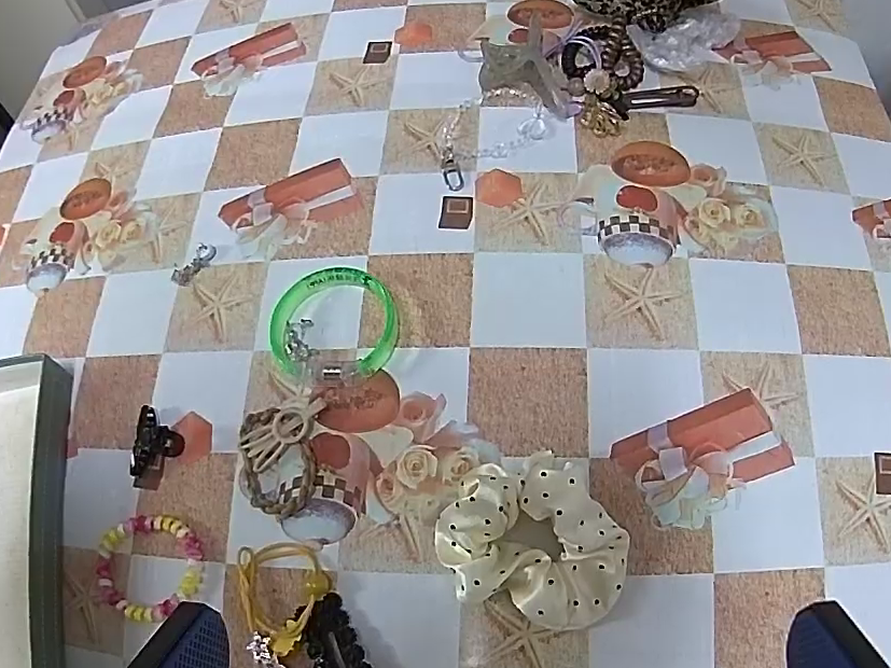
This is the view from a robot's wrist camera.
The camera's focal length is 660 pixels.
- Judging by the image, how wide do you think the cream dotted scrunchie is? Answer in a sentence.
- The real width of the cream dotted scrunchie is roughly 9.6 centimetres.
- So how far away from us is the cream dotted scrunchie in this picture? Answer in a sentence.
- The distance between the lens and the cream dotted scrunchie is 31.5 centimetres.
